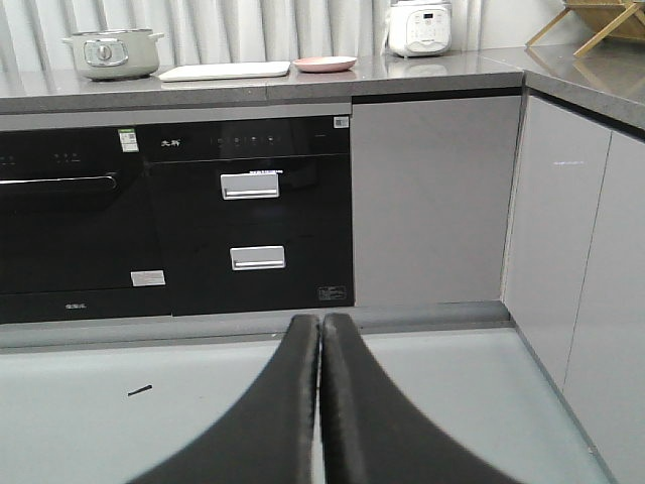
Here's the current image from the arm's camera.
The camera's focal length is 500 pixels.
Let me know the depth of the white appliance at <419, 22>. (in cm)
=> approx. 166.1 cm
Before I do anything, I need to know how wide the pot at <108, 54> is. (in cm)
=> approx. 13.5 cm
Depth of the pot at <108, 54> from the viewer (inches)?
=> approx. 57.7 in
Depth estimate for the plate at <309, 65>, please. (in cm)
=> approx. 147.1 cm
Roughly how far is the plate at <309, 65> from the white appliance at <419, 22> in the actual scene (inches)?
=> approx. 17.8 in
